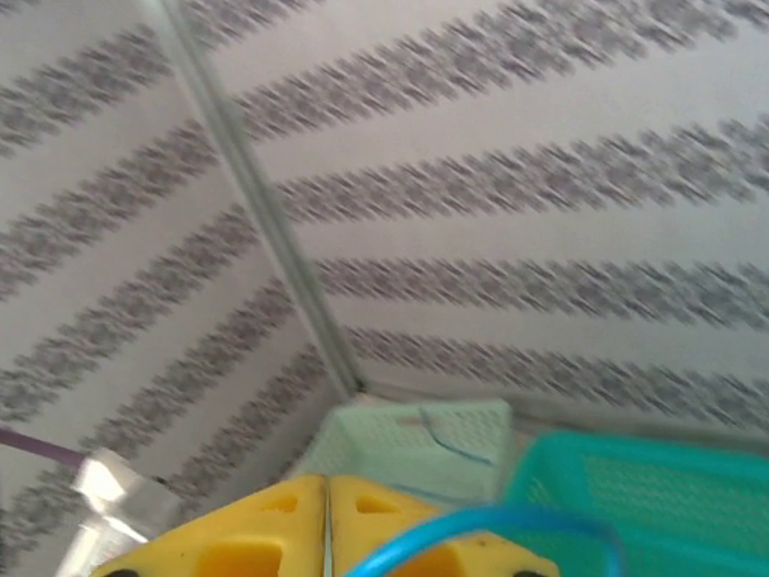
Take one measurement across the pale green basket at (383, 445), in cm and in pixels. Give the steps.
Real size ≈ 26.1 cm
Opposite edges: (306, 453), (510, 453)
Apparent size = 510 - 306 = 204 px
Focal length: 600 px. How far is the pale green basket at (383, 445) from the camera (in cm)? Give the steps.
Depth = focal length · real size / apparent size = 600 · 26.1 / 204 = 76.8 cm
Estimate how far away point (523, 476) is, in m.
0.585
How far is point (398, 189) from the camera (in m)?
0.728
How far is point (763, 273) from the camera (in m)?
0.506
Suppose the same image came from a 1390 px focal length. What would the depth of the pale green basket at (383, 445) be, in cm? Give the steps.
Depth = focal length · real size / apparent size = 1390 · 26.1 / 204 = 177.8 cm
